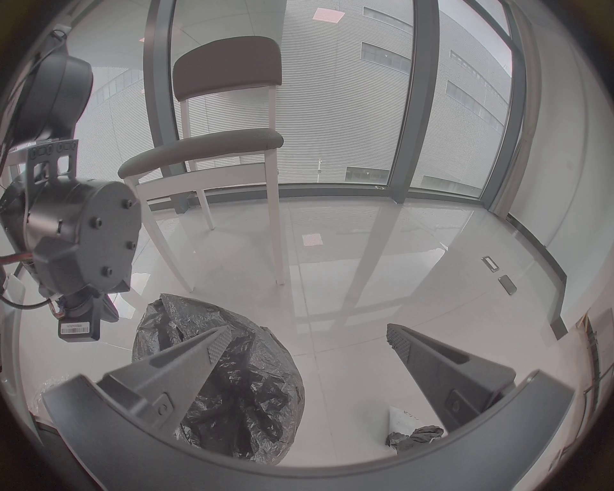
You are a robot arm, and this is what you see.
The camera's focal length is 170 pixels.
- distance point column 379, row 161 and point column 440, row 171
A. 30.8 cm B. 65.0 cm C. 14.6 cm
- B.
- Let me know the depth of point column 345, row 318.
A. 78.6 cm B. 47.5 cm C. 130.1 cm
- B.
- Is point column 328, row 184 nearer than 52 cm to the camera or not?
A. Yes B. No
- B.
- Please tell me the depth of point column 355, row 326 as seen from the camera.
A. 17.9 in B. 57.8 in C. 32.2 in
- A.
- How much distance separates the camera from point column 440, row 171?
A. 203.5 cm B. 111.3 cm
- B.
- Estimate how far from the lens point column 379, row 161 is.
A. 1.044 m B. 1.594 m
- A.
